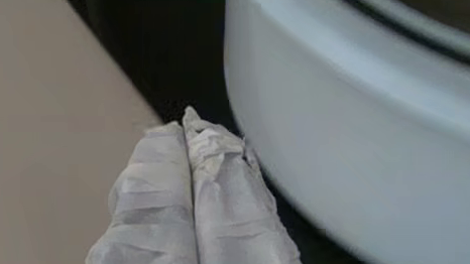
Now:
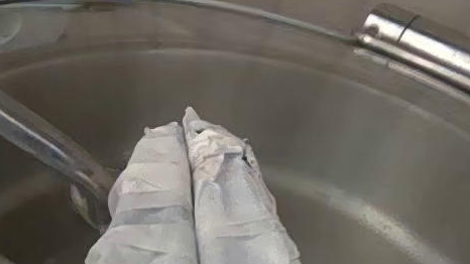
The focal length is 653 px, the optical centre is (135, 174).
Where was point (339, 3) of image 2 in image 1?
out of view
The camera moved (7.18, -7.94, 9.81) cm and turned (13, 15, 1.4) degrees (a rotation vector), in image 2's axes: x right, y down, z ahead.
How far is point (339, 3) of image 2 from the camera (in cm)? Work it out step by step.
Match in image 1: out of view, so can't triangulate
Depth ≈ 48.2 cm
